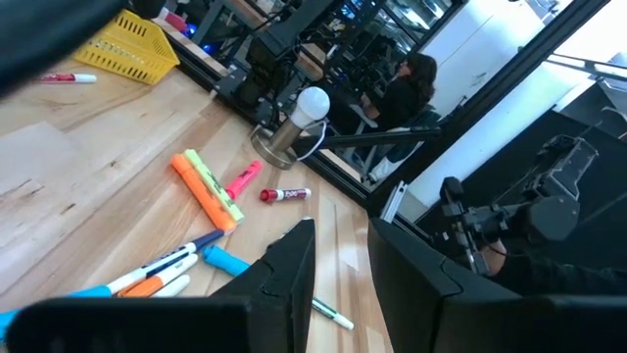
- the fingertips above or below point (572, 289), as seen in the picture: above
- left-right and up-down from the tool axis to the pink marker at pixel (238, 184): 120 mm left / 104 mm down
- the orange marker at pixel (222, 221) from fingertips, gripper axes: 118 mm left / 115 mm down / 232 mm forward
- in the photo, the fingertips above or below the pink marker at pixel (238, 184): below
